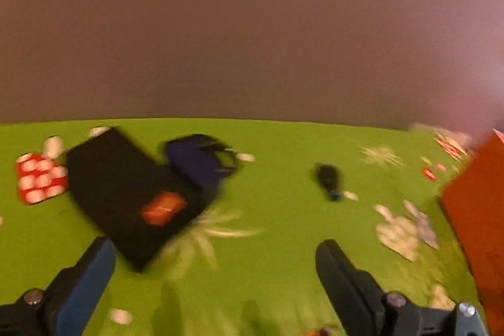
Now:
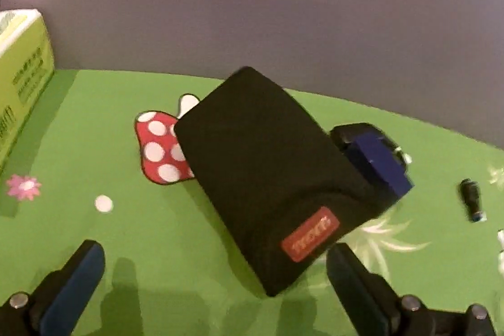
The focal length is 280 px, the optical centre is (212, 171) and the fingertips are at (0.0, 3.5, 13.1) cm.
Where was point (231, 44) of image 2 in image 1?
[85, 90]
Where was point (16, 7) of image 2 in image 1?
out of view
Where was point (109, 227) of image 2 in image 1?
[7, 237]
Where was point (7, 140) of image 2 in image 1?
out of view
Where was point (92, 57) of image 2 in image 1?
out of view
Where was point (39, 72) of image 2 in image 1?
out of view
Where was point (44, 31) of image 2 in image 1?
out of view
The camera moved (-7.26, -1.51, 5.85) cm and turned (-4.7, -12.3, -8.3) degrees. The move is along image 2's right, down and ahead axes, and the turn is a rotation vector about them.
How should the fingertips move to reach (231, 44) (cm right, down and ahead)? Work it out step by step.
Same point in image 1: (85, 90)
Lens distortion: too large to triangulate
Estimated depth ≈ 19.8 cm
Right of the camera ≈ 1.4 cm
Down from the camera ≈ -9.7 cm
Offset = (right, down, depth) − fingertips = (1.4, -9.7, 19.8) − (0.0, 3.5, 13.1) = (1.4, -13.2, 6.7) cm
Would the fingertips close on that exact spot? no
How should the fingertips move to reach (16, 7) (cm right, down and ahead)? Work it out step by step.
Same point in image 1: out of view, so can't triangulate
Estimated depth ≈ 16.3 cm
Right of the camera ≈ -16.8 cm
Down from the camera ≈ -14.0 cm
Offset = (right, down, depth) − fingertips = (-16.8, -14.0, 16.3) − (0.0, 3.5, 13.1) = (-16.8, -17.5, 3.2) cm
Would the fingertips close on that exact spot? no
